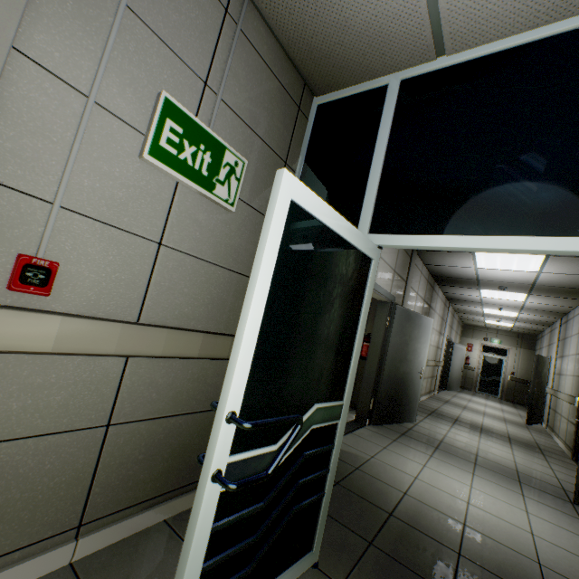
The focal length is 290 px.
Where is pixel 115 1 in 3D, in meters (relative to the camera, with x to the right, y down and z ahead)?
(-0.77, -1.27, 1.28)

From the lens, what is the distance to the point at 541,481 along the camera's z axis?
4023mm

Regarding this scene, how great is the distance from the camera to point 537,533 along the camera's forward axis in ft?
8.73

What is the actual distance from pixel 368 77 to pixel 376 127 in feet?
1.38

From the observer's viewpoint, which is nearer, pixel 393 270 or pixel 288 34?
pixel 288 34

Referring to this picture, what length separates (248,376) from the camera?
119 centimetres

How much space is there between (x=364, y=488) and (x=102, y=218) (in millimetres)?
3051

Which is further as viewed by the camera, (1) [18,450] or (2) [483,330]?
(2) [483,330]

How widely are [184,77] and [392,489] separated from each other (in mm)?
3708

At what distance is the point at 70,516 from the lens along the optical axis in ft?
4.57

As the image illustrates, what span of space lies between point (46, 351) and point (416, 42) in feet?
8.78

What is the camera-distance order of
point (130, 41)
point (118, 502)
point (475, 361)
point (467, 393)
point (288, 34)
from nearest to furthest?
point (130, 41) → point (118, 502) → point (288, 34) → point (467, 393) → point (475, 361)

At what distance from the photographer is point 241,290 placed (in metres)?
2.11

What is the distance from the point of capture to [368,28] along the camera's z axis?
184 cm

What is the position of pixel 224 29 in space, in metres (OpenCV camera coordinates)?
(-0.39, -1.56, 1.74)

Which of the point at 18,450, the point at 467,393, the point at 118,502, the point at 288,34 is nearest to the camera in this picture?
the point at 18,450

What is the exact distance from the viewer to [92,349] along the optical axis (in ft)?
4.37

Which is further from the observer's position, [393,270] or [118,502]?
[393,270]

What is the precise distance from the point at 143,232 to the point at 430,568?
2.76 meters

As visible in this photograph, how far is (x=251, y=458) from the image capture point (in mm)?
1236

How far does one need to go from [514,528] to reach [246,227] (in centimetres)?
358

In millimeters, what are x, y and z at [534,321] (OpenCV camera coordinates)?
(8618, 1131, 10195)

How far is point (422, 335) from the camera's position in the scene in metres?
5.55
